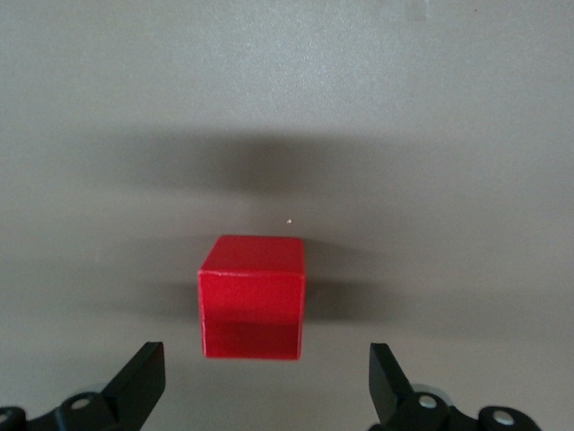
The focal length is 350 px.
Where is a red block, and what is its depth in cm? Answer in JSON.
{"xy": [249, 276], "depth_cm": 15.8}
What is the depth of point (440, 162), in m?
0.19
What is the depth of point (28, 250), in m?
0.20
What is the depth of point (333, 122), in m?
0.18
